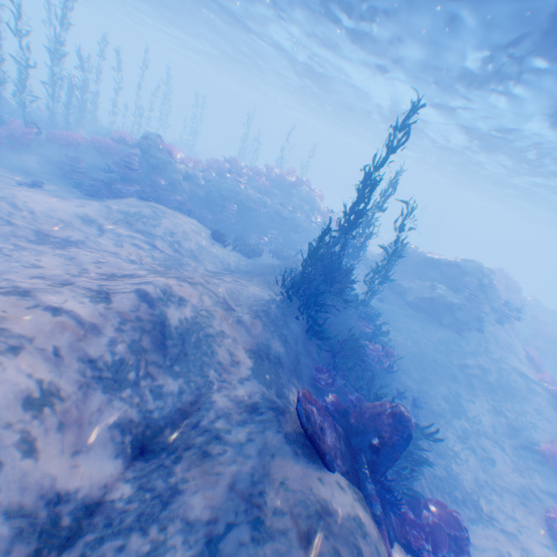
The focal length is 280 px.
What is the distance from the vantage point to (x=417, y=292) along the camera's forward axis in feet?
56.1

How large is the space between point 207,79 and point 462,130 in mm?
78155

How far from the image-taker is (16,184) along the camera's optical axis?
12141mm

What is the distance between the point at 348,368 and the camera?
9.52 meters

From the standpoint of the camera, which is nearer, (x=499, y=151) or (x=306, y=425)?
(x=306, y=425)

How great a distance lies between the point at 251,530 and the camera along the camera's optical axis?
3.47 metres

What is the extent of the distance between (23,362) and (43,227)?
24.9 ft

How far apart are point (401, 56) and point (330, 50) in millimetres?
5942

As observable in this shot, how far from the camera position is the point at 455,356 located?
14672 mm

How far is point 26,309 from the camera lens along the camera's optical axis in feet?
13.3

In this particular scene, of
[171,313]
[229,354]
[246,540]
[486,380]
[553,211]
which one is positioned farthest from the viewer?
[553,211]

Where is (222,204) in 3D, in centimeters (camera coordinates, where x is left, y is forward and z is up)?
(364, 1806, 483)

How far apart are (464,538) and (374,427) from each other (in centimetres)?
432

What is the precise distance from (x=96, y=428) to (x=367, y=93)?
96.4ft

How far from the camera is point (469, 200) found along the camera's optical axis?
68250mm

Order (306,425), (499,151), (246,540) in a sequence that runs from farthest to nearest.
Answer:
(499,151) → (306,425) → (246,540)

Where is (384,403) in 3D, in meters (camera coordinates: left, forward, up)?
(-2.67, 7.02, -3.15)

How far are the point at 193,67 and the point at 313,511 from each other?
83022 millimetres

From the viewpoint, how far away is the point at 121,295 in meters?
5.23

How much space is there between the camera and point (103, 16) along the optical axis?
53.5 metres

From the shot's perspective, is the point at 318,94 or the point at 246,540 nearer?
the point at 246,540

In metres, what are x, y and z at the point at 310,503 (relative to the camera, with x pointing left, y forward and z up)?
(-0.44, 3.89, -3.14)

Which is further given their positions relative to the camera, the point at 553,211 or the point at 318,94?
the point at 553,211
